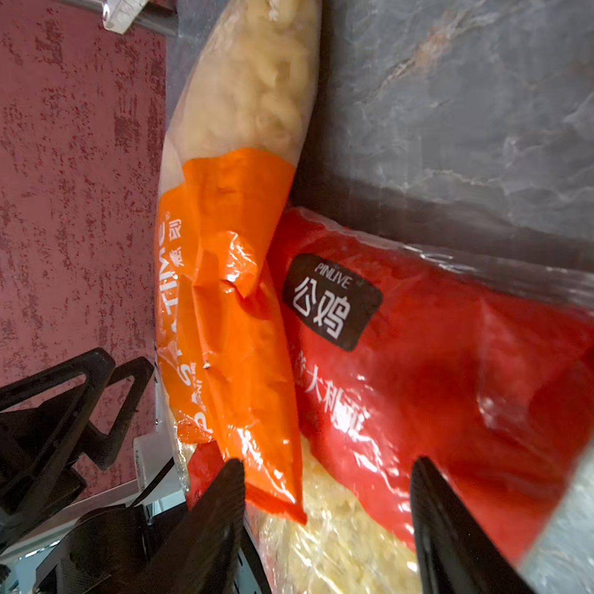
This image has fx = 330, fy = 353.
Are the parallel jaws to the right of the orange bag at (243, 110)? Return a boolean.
True
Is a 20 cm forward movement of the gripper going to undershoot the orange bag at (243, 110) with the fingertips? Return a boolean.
False
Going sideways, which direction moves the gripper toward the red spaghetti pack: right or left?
Right.
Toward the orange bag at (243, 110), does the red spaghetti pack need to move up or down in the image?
Up.
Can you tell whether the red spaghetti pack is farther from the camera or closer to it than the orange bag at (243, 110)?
Closer.
